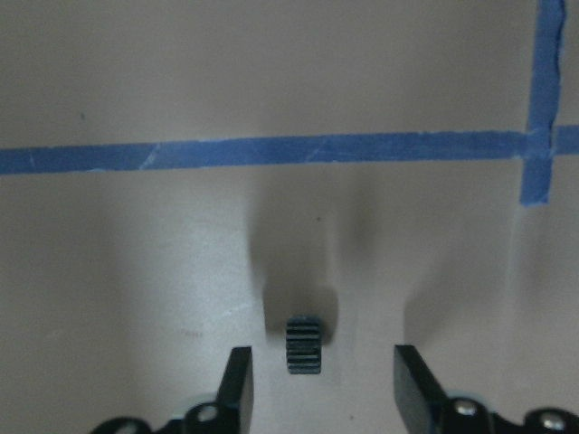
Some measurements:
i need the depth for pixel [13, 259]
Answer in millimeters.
173
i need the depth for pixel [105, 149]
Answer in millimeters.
159
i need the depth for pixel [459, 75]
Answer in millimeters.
143
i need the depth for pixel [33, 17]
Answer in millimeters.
150
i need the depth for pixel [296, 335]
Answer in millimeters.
159
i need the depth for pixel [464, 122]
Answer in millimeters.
146
